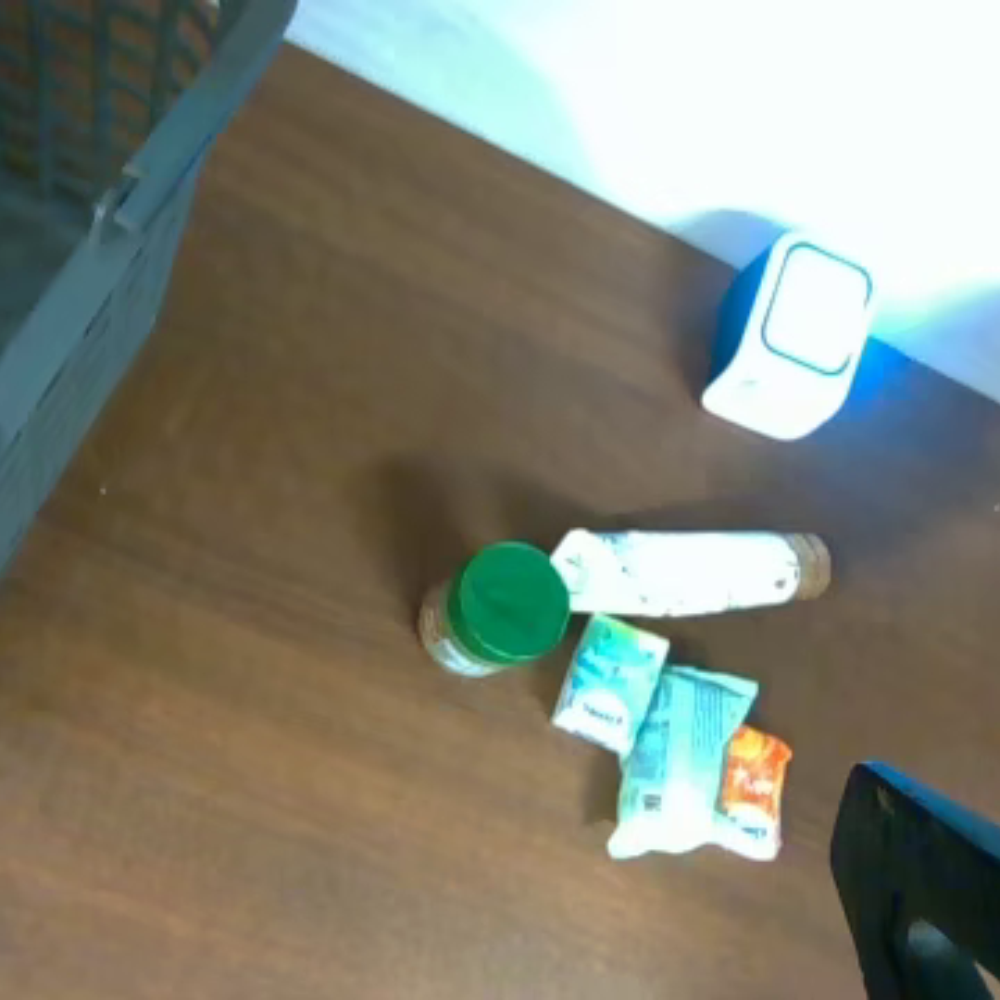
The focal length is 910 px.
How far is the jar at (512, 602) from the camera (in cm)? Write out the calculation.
True span: about 8.9 cm
Edge pixels: (432, 653), (557, 575)
Apparent span = sqrt((557 - 432)^2 + (653 - 575)^2) = 147 px
Depth = focal length * true span / apparent span = 910 * 8.9 / 147 = 55.1 cm
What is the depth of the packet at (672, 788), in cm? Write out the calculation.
True span: about 11.3 cm
Edge pixels: (655, 851), (706, 673)
Apparent span = sqrt((706 - 655)^2 + (851 - 673)^2) = 185 px
Depth = focal length * true span / apparent span = 910 * 11.3 / 185 = 55.6 cm
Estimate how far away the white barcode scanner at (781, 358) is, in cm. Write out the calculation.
True span: about 13.8 cm
Edge pixels: (758, 429), (820, 245)
Apparent span = sqrt((820 - 758)^2 + (429 - 245)^2) = 194 px
Depth = focal length * true span / apparent span = 910 * 13.8 / 194 = 64.7 cm
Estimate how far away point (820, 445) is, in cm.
70.6
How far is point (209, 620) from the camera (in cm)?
54.0
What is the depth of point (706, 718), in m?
0.56
